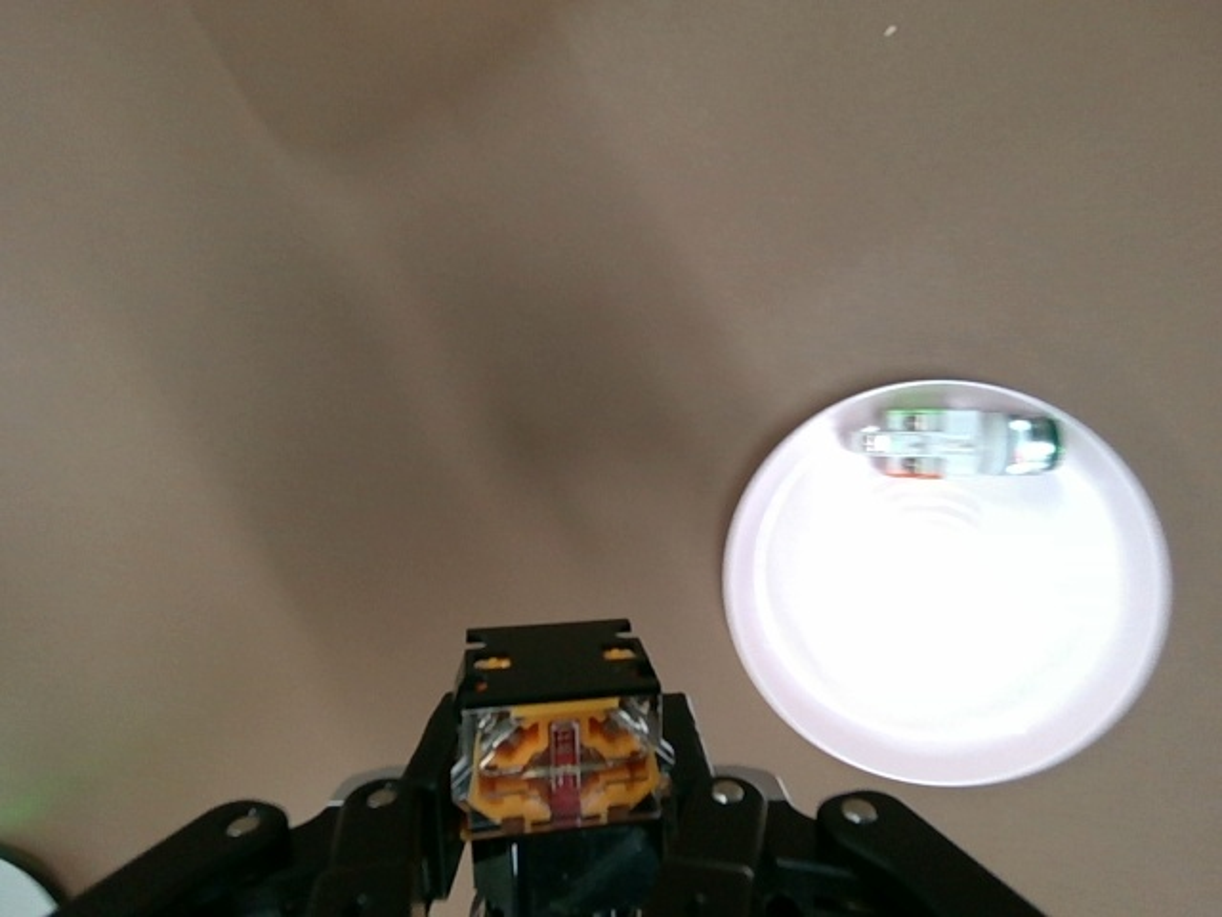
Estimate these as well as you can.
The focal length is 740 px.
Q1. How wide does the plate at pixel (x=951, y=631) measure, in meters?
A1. 0.188

